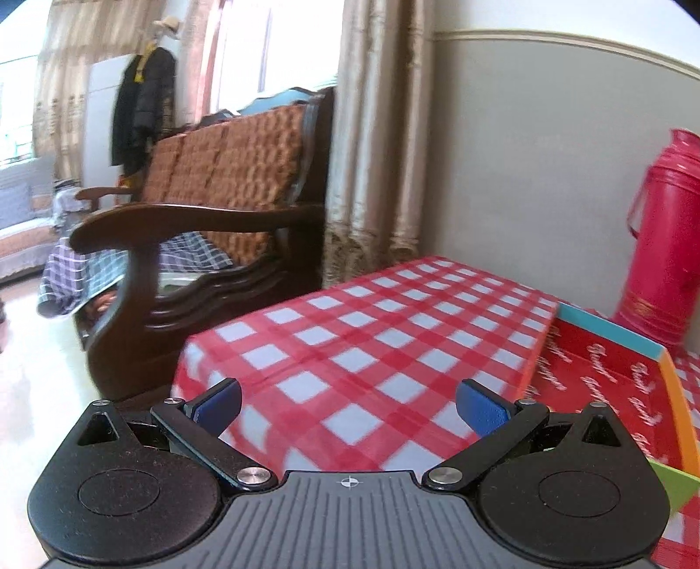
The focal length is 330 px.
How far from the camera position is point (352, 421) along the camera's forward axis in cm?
23.1

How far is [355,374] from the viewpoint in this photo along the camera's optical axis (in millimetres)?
283

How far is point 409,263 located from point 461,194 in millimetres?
217

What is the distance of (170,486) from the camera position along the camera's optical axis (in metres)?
0.051

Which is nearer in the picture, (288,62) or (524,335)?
(524,335)

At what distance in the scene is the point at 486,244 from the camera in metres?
0.644

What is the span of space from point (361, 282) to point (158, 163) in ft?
5.510

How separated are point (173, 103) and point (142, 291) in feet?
5.417

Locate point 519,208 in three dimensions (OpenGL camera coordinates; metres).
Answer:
(0.339, 0.191, -0.577)

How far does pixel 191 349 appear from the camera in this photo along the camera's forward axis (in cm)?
29.9

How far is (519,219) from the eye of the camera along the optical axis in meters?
0.582

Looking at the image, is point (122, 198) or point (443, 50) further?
point (122, 198)

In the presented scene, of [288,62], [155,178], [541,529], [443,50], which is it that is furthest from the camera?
[155,178]

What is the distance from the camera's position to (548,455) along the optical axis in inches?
2.38

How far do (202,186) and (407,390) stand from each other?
1119 mm

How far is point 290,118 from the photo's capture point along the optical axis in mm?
759

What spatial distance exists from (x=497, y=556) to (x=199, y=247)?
3.387 feet

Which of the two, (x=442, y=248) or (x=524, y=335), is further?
(x=442, y=248)

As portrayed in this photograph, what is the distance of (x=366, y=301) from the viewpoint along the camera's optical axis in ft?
1.400

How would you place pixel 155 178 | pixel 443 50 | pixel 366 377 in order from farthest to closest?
pixel 155 178, pixel 443 50, pixel 366 377

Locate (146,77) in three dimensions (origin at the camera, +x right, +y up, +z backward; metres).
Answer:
(-1.273, 1.407, -1.367)

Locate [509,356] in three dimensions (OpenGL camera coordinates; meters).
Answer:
(0.178, -0.060, -0.331)

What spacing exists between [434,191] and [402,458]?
63.1 centimetres
